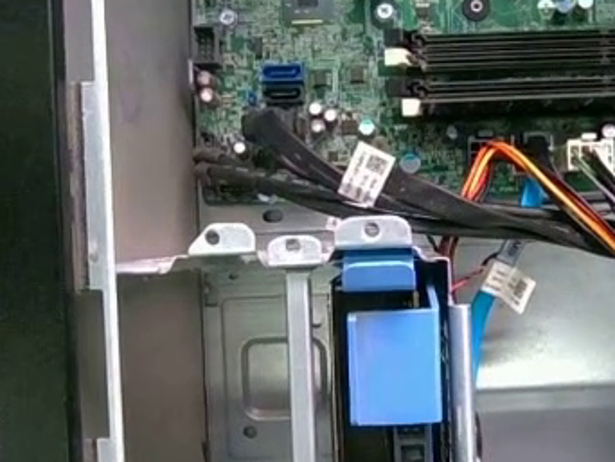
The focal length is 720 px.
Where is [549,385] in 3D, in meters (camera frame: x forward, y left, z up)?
(0.310, -0.109, -0.070)

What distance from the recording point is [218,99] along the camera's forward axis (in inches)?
12.06

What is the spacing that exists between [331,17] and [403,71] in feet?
0.128

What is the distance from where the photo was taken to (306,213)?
31.5cm

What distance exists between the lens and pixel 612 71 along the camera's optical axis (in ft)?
0.929

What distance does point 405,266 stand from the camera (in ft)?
0.514

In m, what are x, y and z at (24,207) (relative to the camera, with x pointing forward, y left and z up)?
(0.153, 0.057, 0.005)

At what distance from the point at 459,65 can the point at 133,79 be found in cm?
12.8

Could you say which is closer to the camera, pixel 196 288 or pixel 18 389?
pixel 18 389

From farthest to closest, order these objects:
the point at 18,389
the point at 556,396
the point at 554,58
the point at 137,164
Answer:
1. the point at 556,396
2. the point at 554,58
3. the point at 137,164
4. the point at 18,389

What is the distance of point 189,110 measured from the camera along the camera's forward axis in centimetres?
30.6

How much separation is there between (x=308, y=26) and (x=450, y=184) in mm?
90

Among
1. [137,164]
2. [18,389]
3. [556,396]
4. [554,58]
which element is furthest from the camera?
[556,396]

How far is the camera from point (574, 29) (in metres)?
0.286

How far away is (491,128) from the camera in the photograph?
291mm

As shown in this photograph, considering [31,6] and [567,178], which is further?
[567,178]

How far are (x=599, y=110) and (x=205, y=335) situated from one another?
19.5 centimetres

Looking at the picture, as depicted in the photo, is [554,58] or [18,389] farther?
[554,58]

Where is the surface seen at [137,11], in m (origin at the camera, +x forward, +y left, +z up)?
(0.245, 0.056, 0.073)

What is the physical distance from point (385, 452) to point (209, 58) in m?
0.194

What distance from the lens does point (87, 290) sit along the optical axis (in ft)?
0.516

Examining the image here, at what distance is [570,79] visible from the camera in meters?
0.283

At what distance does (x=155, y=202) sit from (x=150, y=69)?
0.047m
